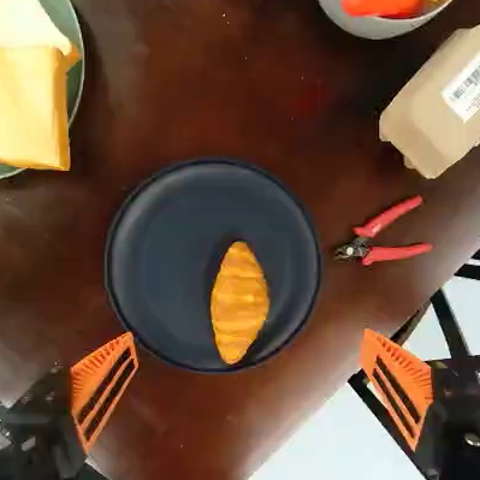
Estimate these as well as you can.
the croissant at (x=240, y=303) measured width (inches)	2.6
real length of the croissant at (x=240, y=303) (inches)	5.6
the dark plate at (x=147, y=260) distance to camera (inches)	14.0
lens-to-white barcode label at (x=472, y=88) distance (inches)	11.1
3D distance between the croissant at (x=240, y=303) and the dark plate at (x=147, y=260) (inches)	5.2
